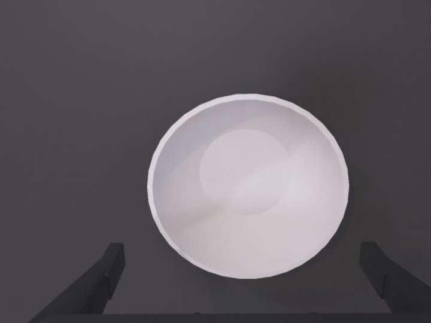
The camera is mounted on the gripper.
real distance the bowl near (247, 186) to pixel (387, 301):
4.8 inches.
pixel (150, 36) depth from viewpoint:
9.1 inches.
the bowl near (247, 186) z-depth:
10.0 inches.
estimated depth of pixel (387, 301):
5.8 inches.
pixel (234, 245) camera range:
9.9 inches.
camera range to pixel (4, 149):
10.2 inches.
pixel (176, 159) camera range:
9.3 inches.
